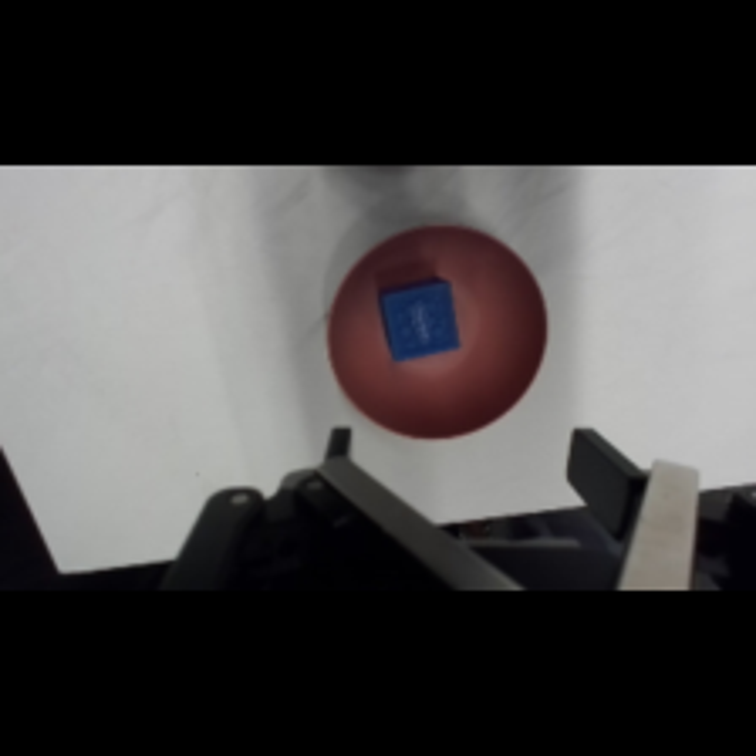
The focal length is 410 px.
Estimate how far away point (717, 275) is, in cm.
36.4
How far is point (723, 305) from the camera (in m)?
0.373
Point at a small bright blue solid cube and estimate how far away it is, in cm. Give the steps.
Pixel: (420, 318)
Edge pixels: (412, 284), (428, 356)
Size in pixels = √((428 - 412)² + (356 - 284)²) = 74 px
Real size ≈ 6.4 cm
Depth = focal length · real size / size in pixels = 410 · 6.4 / 74 = 35.5 cm
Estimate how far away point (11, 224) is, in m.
0.353
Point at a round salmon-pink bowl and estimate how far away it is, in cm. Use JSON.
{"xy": [494, 376], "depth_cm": 36.7}
